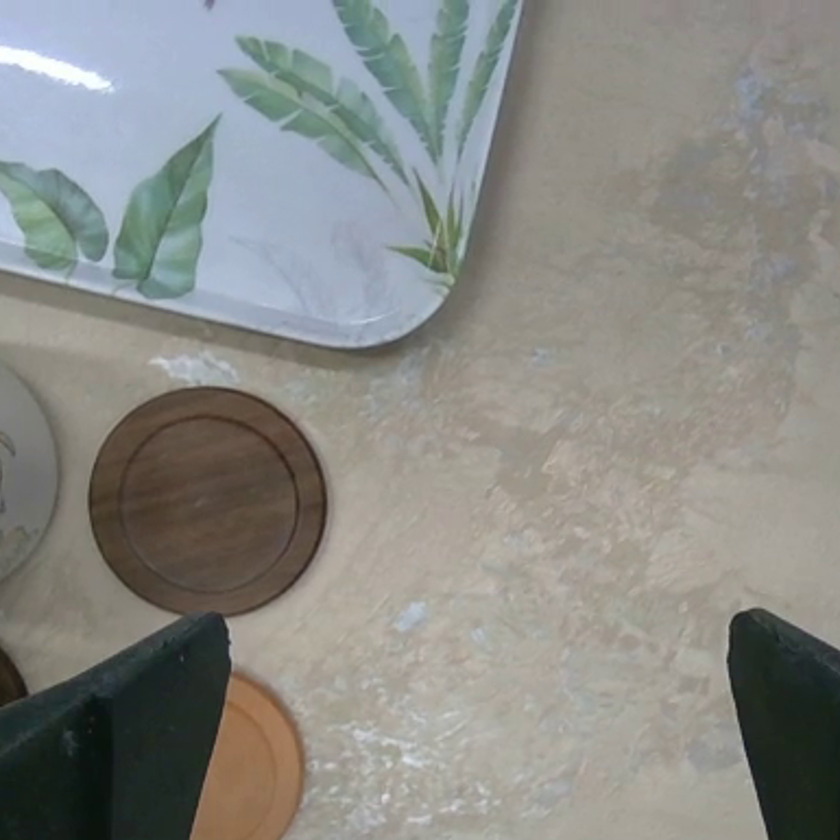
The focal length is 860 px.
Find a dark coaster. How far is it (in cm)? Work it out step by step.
Pixel: (210, 496)
Edges: (90, 501), (326, 501)
Apparent size = 326 - 90 = 236 px
Real size ~ 9.0 cm
Distance from the camera = focal length * real size / apparent size = 860 * 9.0 / 236 = 32.8 cm
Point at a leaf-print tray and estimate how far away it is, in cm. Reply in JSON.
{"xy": [258, 164], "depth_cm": 32.5}
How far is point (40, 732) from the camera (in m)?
0.092
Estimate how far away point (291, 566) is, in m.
0.338
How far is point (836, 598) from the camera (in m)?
0.376
